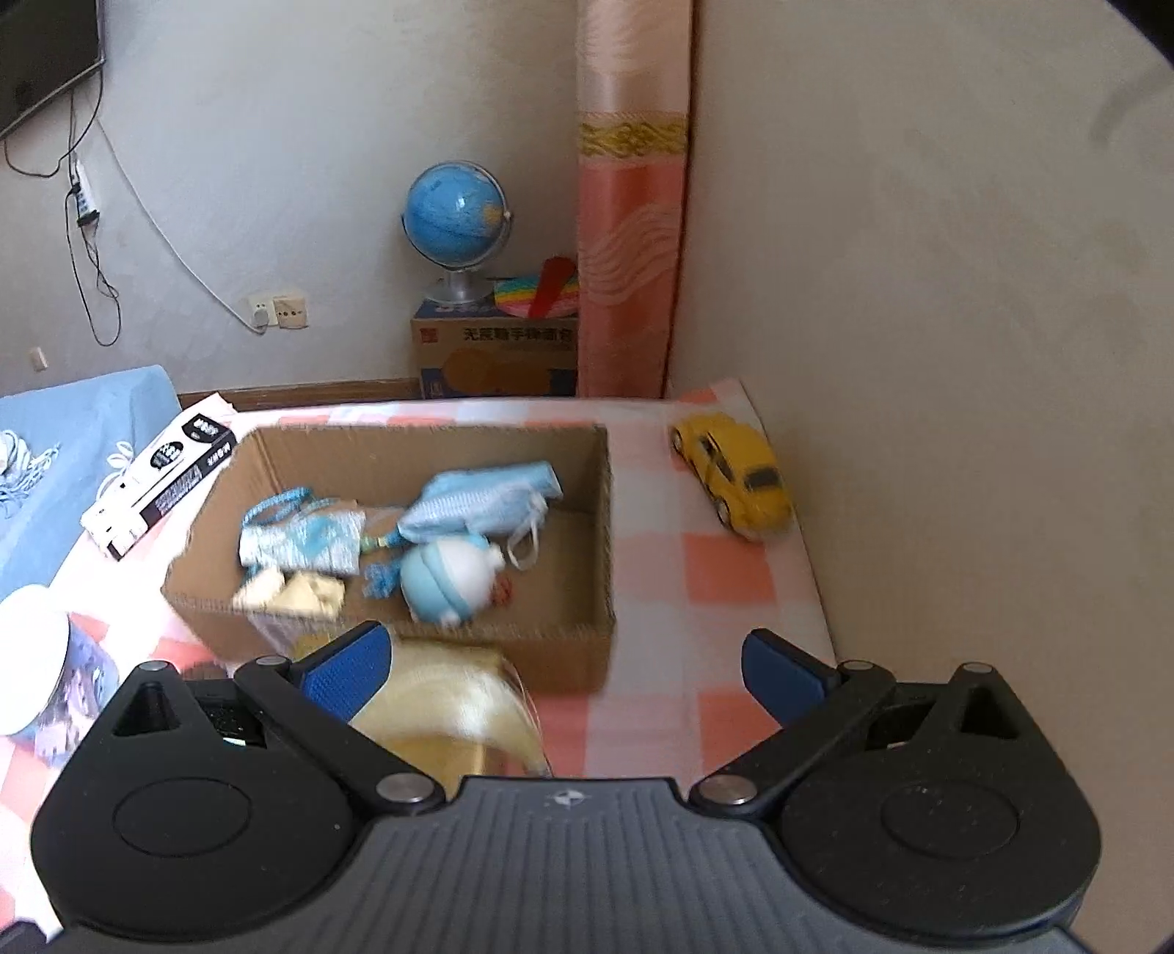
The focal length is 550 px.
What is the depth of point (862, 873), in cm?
4.0
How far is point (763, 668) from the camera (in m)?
0.113
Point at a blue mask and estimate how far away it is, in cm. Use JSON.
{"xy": [483, 500], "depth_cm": 29.4}
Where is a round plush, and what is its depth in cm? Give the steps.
Location: (447, 579)
Opposite edges: (399, 581), (495, 581)
Size in the image = 495 - 399 = 96 px
Real size ≈ 4.9 cm
Depth = focal length × real size / size in the image = 550 × 4.9 / 96 = 28.1 cm
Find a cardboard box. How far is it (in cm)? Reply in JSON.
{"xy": [602, 579], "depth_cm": 24.2}
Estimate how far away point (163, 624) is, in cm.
28.3
